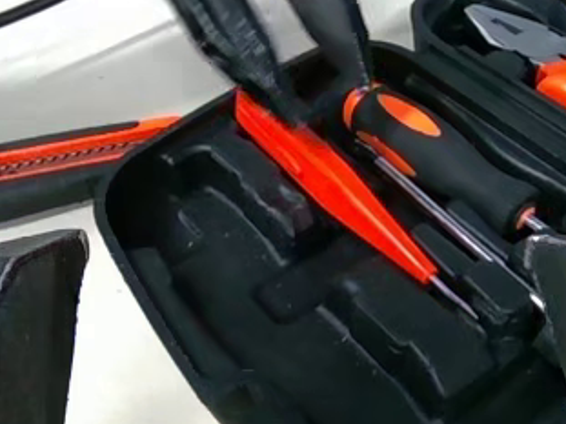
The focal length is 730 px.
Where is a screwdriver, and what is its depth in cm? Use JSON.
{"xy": [408, 135], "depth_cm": 25.0}
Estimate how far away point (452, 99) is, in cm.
26.1
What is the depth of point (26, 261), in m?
0.079
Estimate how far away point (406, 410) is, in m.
0.201
